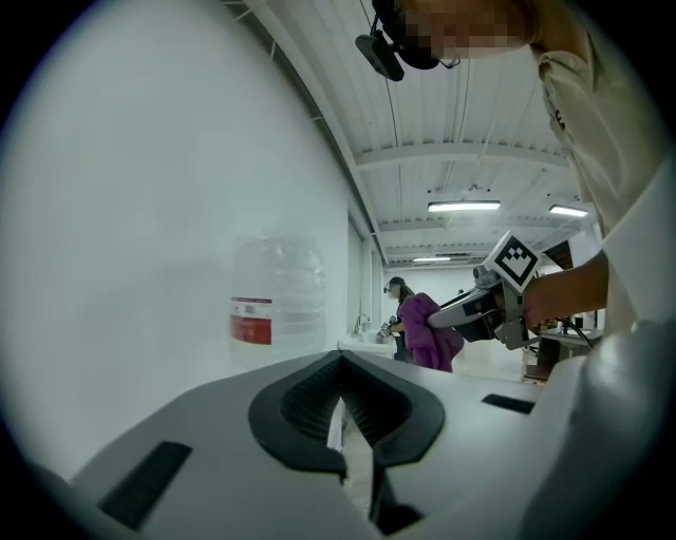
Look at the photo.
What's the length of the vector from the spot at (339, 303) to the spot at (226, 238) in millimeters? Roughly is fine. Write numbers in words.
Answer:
One thousand two hundred sixty-four millimetres.
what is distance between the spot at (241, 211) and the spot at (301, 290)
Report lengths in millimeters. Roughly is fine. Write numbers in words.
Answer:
Four hundred forty-nine millimetres.
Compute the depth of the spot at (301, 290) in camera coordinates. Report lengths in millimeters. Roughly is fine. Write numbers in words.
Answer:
Four hundred forty-six millimetres.
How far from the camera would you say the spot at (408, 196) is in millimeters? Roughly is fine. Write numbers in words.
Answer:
Two thousand six hundred thirty-eight millimetres.
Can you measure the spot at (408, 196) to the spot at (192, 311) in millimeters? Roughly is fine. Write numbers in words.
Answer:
Three thousand two hundred thirty-three millimetres.
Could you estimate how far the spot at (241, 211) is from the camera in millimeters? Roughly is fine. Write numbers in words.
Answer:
Five hundred eighty millimetres.
